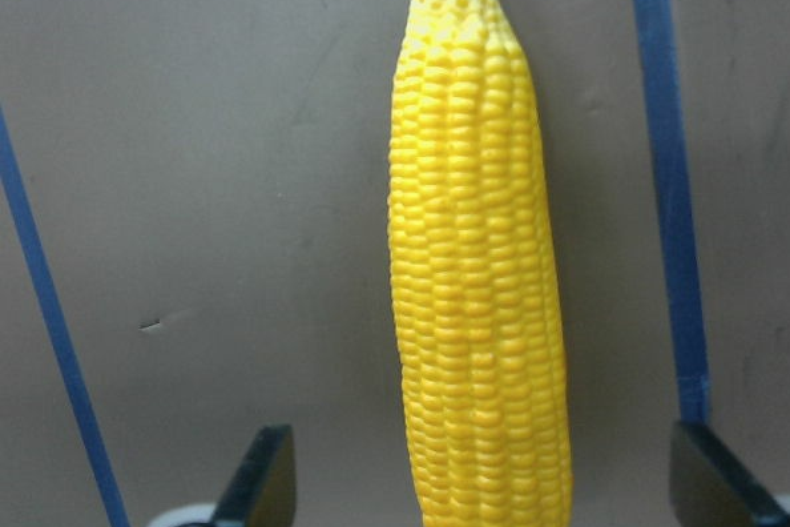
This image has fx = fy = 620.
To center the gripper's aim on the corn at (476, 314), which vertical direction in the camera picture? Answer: up
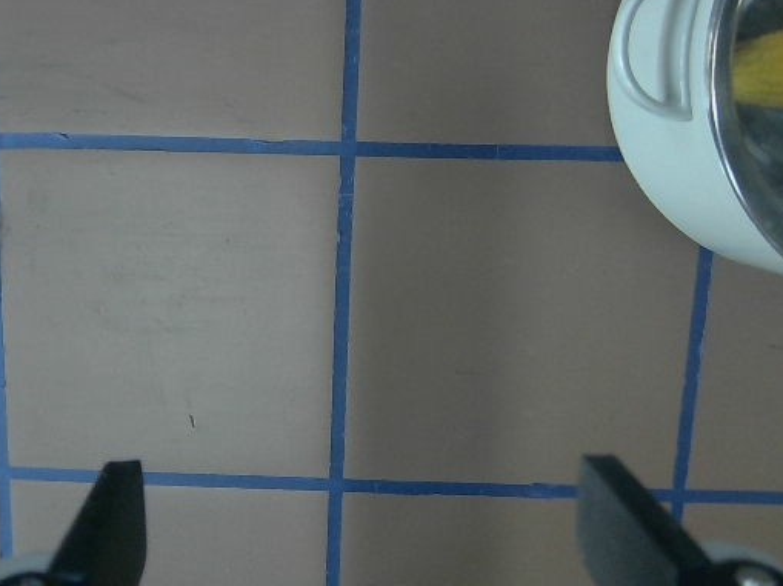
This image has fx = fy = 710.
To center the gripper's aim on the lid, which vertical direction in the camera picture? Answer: up
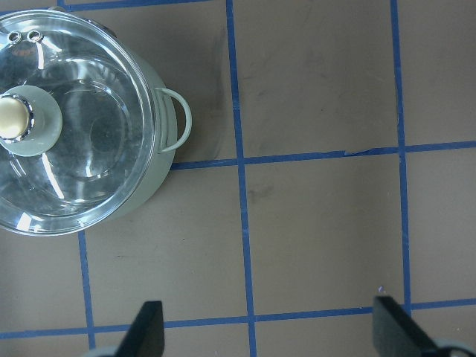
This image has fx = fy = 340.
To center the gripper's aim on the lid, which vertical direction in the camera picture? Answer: up
